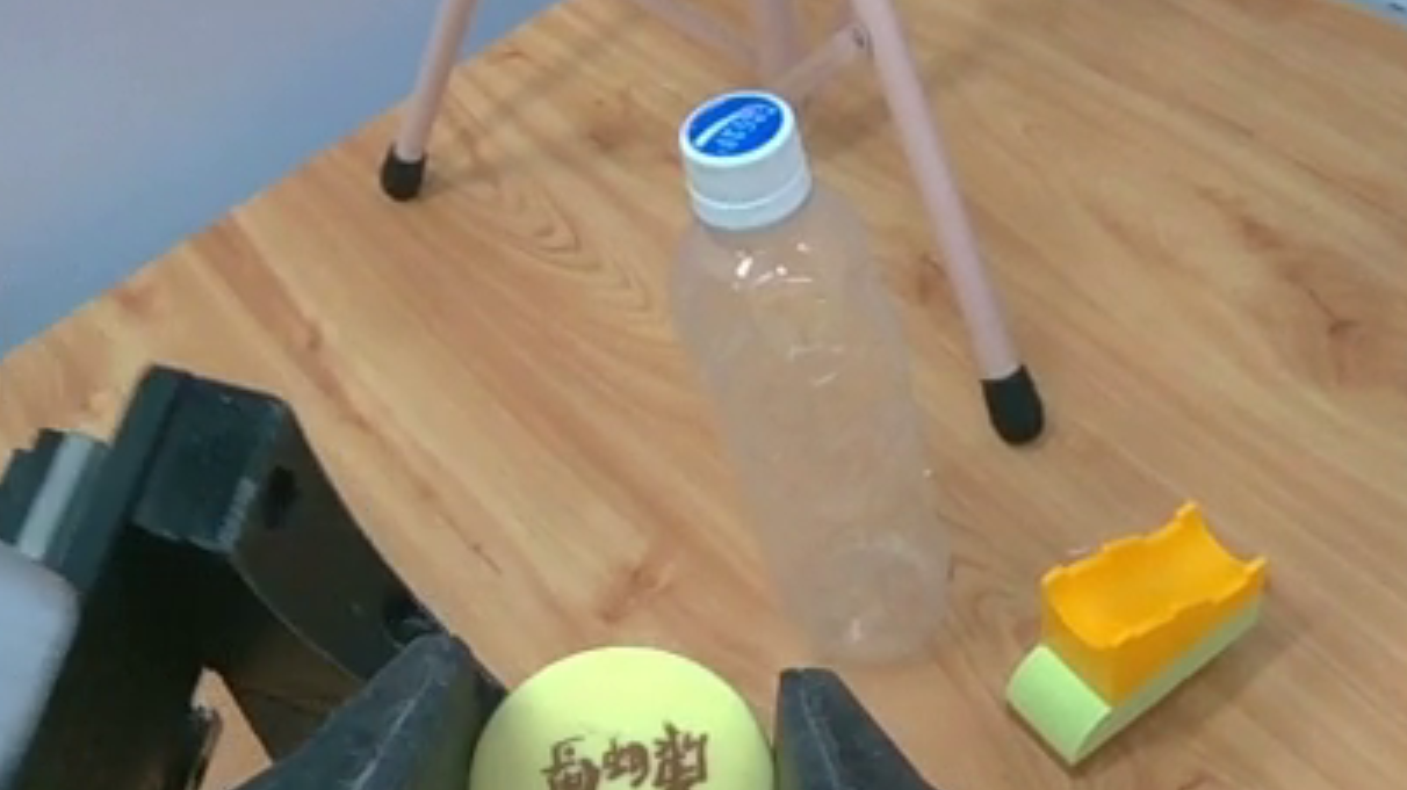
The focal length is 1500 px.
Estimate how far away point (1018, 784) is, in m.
0.480
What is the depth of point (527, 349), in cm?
63.6
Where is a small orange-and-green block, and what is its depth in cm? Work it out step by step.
Position in the image: (1133, 628)
Endpoints: (1010, 709), (1225, 544)
Size in pixels = sqrt((1225 - 1010)**2 + (709 - 544)**2) = 271 px
Actual size ~ 8.5 cm
Depth = focal length * actual size / size in pixels = 1500 * 8.5 / 271 = 47.0 cm
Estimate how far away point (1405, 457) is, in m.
0.522
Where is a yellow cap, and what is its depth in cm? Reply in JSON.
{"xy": [618, 784], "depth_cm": 14.1}
